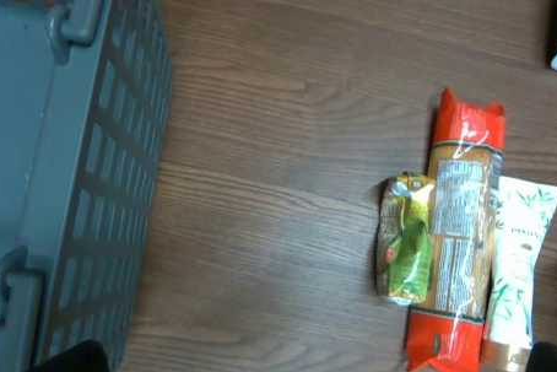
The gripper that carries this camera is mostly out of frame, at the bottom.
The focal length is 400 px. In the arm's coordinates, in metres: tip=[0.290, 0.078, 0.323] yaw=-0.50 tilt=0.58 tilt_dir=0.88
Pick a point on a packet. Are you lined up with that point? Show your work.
Packet: at (405, 251)
Where the gripper would land: (270, 287)
Error right in the image ≈ 0.129 m
Error up in the image ≈ 0.039 m
Image right, in the arm's axes = (cos(yaw), sin(yaw)) = (cos(-0.50), sin(-0.50)) = (0.878, -0.479)
Image up, in the arm's axes = (-sin(yaw), cos(yaw)) = (0.479, 0.878)
Move = error right · image right + error up · image up = 0.129 · (0.878, -0.479) + 0.039 · (0.479, 0.878) = (0.132, -0.028) m
Goal = tip + move = (0.290, 0.078) + (0.132, -0.028) = (0.422, 0.050) m
Length of the move = √(0.132² + (-0.028)²) = 0.135 m
Lined up (within 0.02 m)? 0.135 ≥ 0.02, so no
